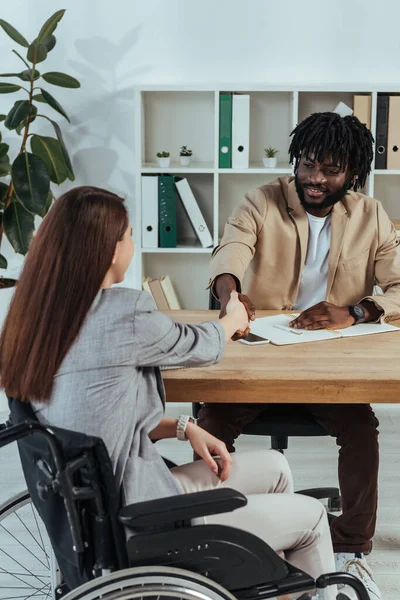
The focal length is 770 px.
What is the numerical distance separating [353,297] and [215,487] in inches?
42.3

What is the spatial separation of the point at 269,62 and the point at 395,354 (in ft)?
6.72

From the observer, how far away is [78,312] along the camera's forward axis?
1325 millimetres

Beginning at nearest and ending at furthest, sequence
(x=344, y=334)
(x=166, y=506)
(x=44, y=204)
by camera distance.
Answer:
(x=166, y=506) < (x=344, y=334) < (x=44, y=204)

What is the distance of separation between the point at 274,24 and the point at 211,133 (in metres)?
0.56

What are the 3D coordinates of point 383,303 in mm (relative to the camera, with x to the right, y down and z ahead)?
(517, 10, 2180)

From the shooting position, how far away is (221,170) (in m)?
3.40

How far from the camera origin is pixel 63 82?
10.8 feet

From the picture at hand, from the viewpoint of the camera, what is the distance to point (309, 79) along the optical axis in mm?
3539

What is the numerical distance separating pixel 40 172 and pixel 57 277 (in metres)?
2.01

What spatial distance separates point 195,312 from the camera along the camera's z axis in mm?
2295

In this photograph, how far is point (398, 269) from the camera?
7.91 ft

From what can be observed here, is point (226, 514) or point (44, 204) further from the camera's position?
point (44, 204)

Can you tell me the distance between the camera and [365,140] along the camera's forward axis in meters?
2.56

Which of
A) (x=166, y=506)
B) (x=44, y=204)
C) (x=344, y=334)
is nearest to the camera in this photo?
(x=166, y=506)

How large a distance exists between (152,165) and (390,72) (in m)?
1.16

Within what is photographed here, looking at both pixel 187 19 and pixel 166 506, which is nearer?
pixel 166 506

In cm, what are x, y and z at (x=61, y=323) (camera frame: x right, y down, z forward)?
(-24, 4, 132)

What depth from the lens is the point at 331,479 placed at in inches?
112

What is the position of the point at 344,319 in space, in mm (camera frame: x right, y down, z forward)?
(393, 53, 2104)

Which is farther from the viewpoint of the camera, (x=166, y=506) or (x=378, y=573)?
(x=378, y=573)

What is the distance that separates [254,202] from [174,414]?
4.45 ft

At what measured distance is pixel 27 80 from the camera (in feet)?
10.8
